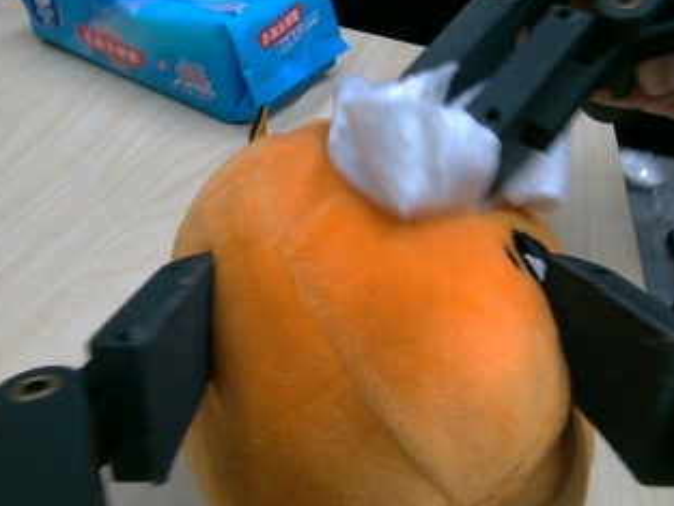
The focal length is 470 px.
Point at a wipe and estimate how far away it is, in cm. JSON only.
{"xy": [412, 149], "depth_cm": 8.3}
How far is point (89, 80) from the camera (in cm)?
31.8
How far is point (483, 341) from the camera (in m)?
0.08
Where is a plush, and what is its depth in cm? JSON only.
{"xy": [386, 401], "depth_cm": 6.6}
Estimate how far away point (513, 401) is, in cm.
7.7
